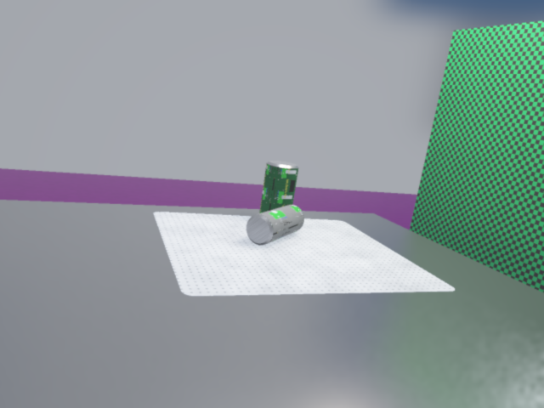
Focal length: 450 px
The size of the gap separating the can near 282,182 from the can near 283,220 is 19 millimetres.
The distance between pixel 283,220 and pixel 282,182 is 125 millimetres.
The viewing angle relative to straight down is 77°.
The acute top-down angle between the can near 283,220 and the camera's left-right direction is 61°.
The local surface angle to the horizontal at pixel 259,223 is 90°.
